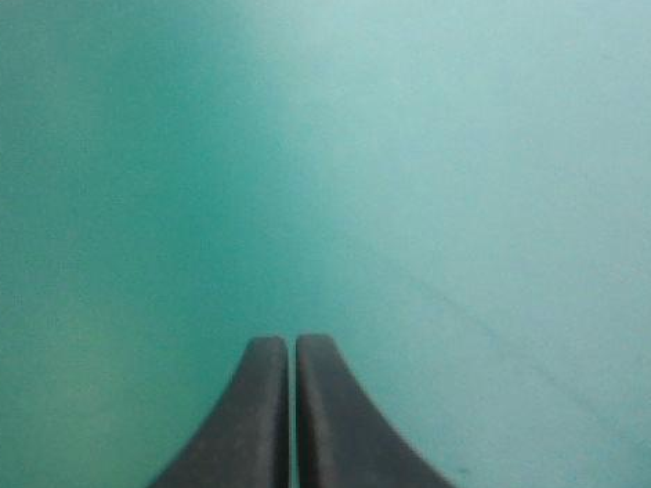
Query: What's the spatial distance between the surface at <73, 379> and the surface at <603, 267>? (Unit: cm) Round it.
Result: The 3D distance between the surface at <73, 379> and the surface at <603, 267> comes to 17 cm.
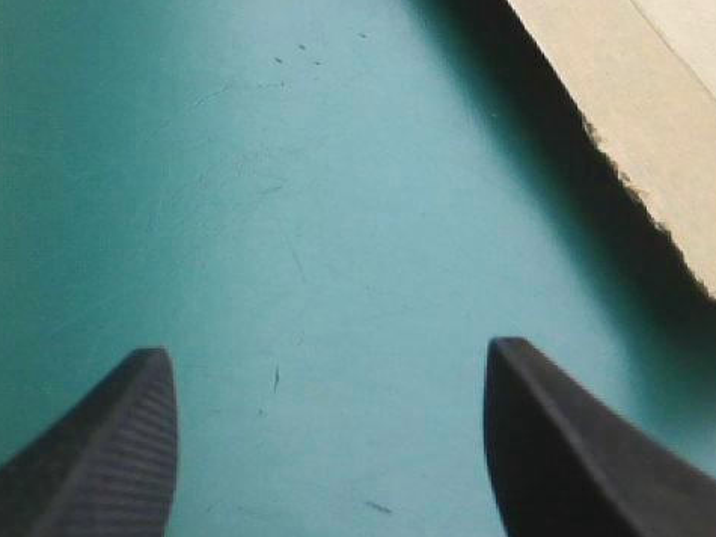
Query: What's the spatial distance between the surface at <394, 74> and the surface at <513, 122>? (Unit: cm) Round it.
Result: The 3D distance between the surface at <394, 74> and the surface at <513, 122> comes to 5 cm.
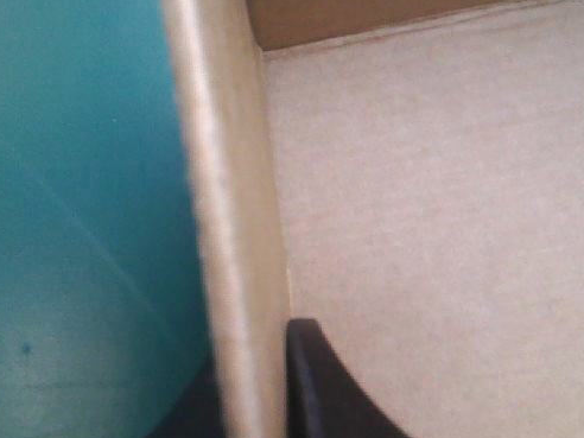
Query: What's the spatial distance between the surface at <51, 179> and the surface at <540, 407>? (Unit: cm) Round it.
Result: The 3D distance between the surface at <51, 179> and the surface at <540, 407> comes to 14 cm.
